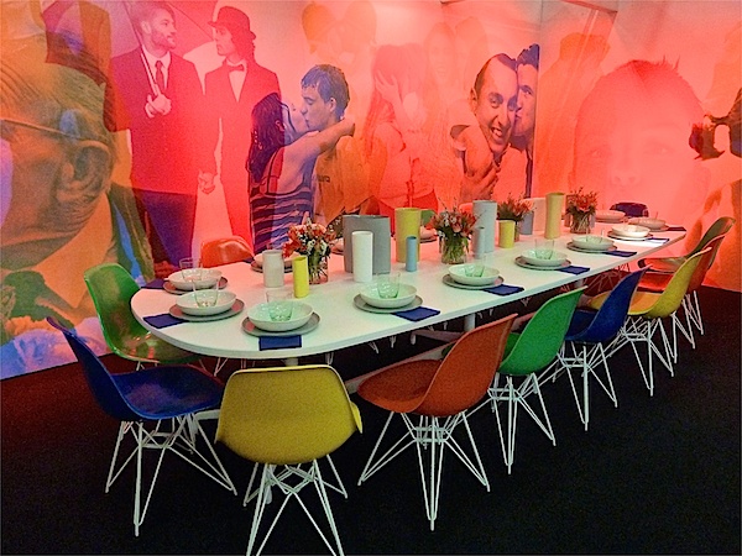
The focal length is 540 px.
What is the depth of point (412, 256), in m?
2.782
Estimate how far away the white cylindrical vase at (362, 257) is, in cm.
256.4
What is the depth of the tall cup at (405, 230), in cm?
305.2
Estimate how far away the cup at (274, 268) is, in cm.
256.7
